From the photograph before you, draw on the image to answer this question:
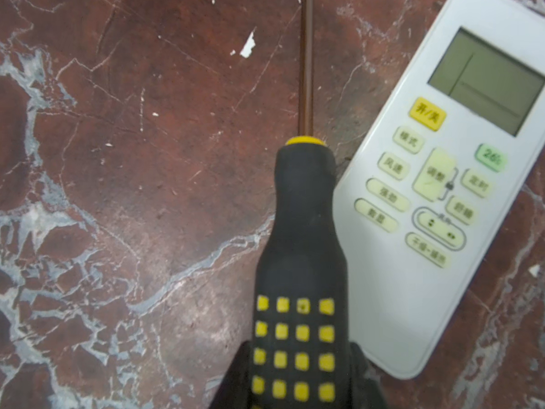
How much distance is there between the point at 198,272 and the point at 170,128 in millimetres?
59

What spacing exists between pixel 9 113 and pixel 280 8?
0.129m

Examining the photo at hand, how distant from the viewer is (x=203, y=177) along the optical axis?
0.133 meters

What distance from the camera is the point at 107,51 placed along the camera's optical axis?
14.1 centimetres

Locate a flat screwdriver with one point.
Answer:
(304, 236)

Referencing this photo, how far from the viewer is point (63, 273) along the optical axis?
5.42 inches

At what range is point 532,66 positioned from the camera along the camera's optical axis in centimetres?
10.3

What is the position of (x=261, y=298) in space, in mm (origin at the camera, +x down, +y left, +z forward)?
(21, 2, 75)

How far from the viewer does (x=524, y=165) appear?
0.101 metres

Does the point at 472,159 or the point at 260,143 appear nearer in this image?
the point at 472,159

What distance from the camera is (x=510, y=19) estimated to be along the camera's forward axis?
104mm

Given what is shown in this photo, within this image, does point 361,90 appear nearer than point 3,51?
Yes

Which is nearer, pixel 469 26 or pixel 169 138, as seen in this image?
pixel 469 26

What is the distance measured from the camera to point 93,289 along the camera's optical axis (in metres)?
0.136

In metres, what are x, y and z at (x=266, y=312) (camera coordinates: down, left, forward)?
(0.023, 0.001, 0.074)

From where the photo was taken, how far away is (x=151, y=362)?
0.431 ft

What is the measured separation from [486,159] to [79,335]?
0.556ft

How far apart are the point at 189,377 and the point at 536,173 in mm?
158
